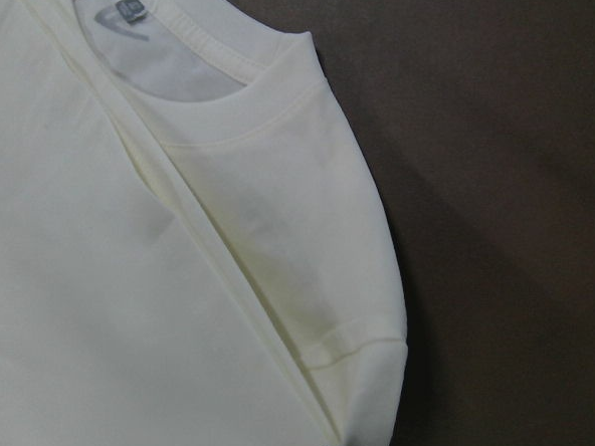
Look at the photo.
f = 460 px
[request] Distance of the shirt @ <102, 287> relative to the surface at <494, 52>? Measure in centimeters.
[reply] That's roughly 20.8 centimeters.
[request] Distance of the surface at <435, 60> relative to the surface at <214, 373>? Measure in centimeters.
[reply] That's roughly 16.5 centimeters.
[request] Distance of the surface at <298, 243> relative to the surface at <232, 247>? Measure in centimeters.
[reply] That's roughly 3.1 centimeters.
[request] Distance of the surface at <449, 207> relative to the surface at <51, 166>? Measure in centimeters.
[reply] That's roughly 20.2 centimeters.
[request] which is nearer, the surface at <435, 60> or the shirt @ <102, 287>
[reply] That's the surface at <435, 60>.
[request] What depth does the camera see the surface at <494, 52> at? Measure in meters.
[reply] 0.182 meters, roughly.
